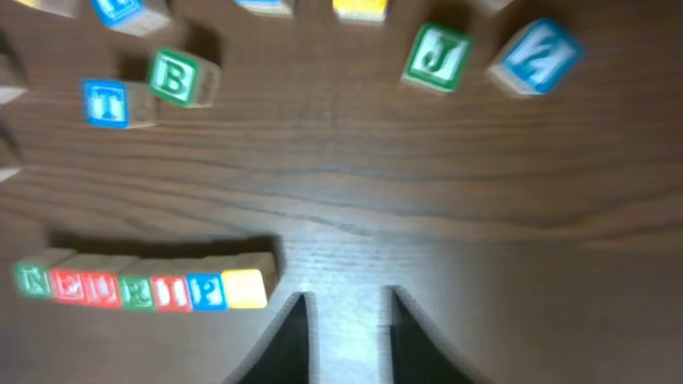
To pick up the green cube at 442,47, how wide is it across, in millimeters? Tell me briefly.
The green cube at 442,47 has a width of 31 mm.

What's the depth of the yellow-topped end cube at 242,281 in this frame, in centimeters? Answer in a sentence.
Seen from the camera, the yellow-topped end cube at 242,281 lies at a depth of 25.2 cm.

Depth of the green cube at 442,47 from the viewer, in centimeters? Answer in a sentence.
The estimated depth of the green cube at 442,47 from the camera is 19.2 cm.

